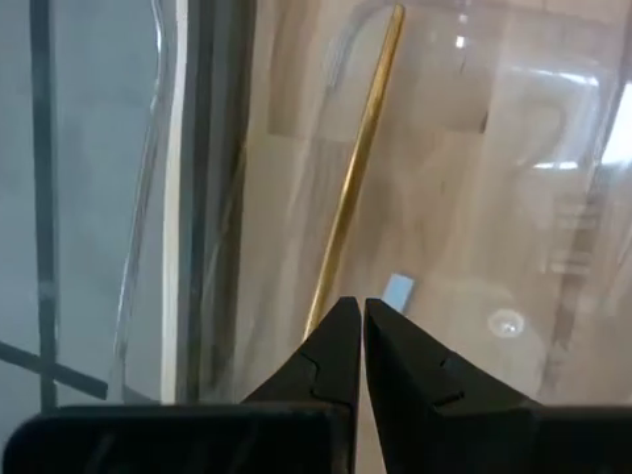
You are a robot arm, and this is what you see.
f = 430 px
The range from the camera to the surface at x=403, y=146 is 16.4 cm.
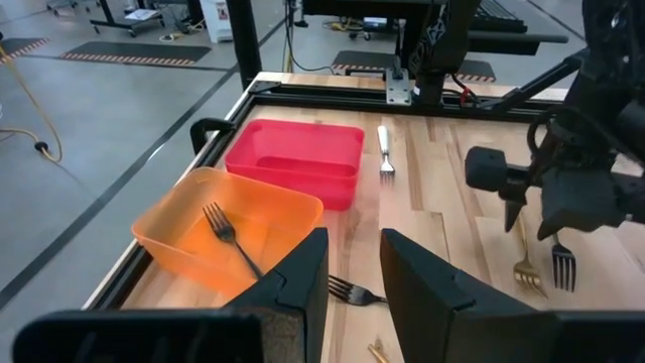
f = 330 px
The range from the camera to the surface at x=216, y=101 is 255.7 cm.
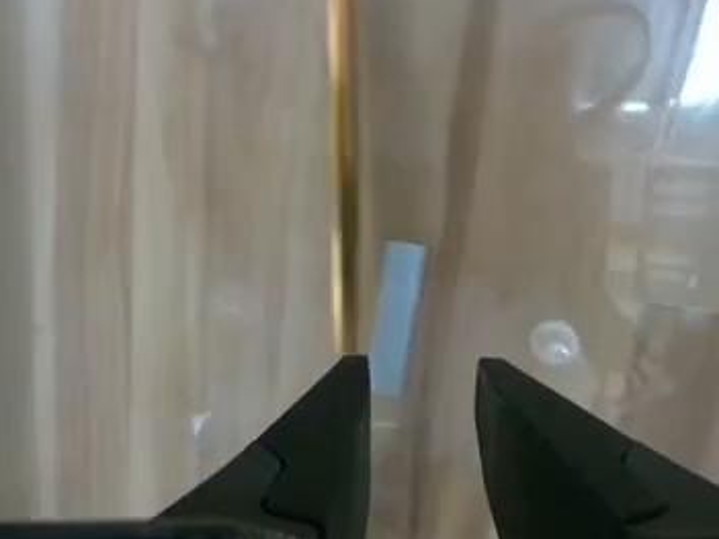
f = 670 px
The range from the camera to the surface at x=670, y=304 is 15.5 cm.
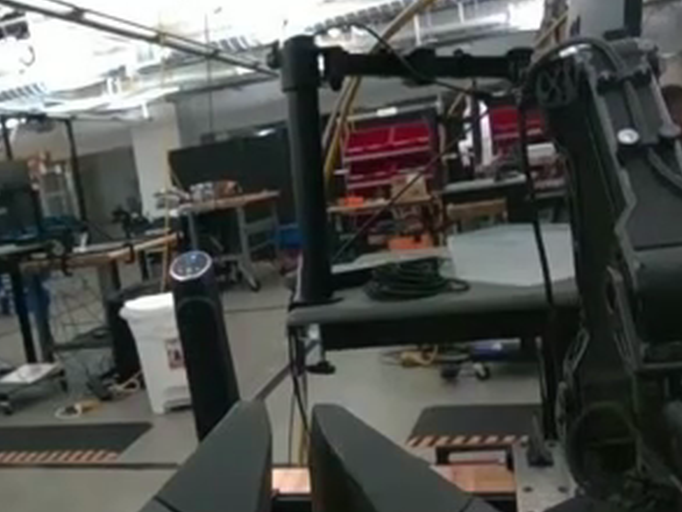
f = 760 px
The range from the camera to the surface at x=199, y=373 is 194.7 cm.
